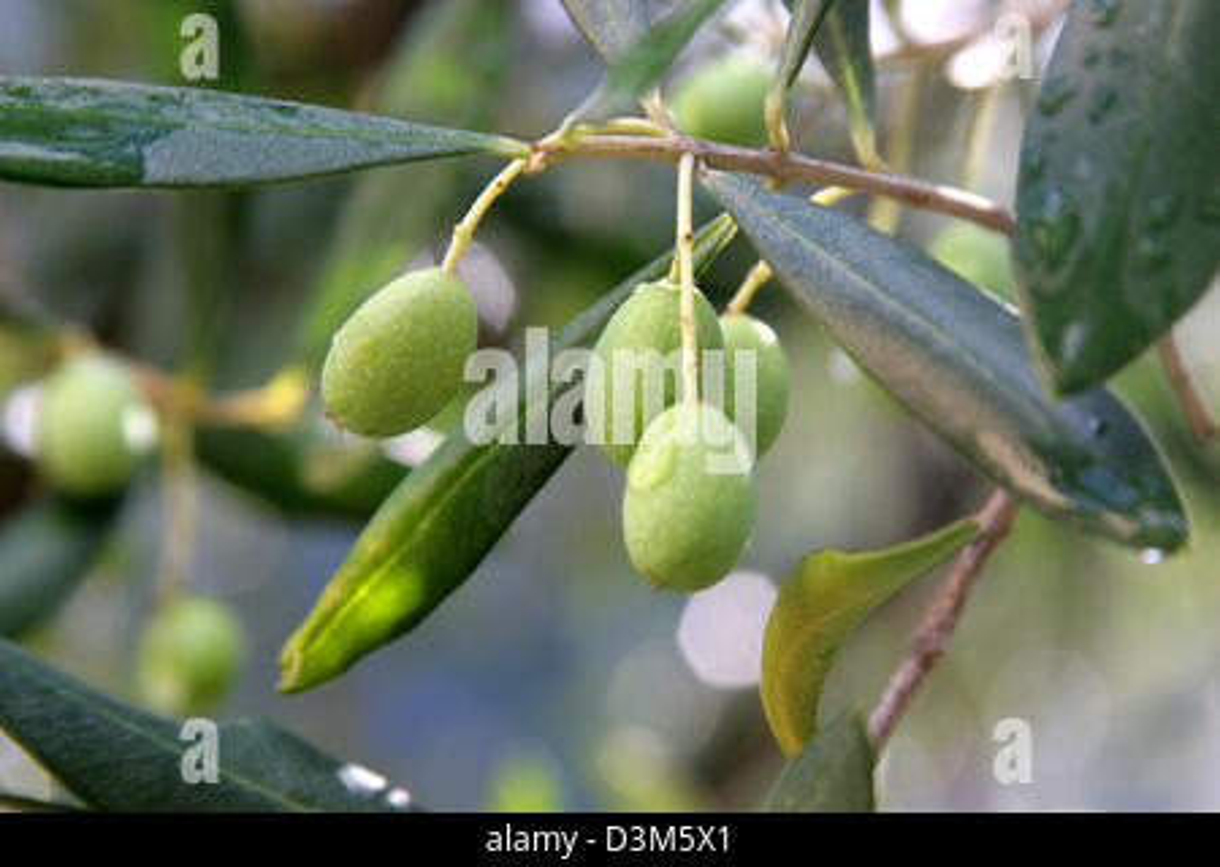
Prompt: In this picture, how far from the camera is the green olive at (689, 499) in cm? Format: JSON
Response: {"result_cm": 23.9}

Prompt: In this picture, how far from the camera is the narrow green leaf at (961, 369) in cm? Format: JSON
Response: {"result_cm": 24.6}

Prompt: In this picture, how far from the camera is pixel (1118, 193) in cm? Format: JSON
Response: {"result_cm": 23.3}

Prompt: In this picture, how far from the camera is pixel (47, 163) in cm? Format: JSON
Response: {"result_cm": 25.9}

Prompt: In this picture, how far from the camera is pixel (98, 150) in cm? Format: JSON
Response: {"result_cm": 26.2}

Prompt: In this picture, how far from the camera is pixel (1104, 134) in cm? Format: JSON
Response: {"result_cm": 23.7}

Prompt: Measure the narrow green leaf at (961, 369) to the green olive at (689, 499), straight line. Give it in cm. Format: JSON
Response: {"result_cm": 3.2}

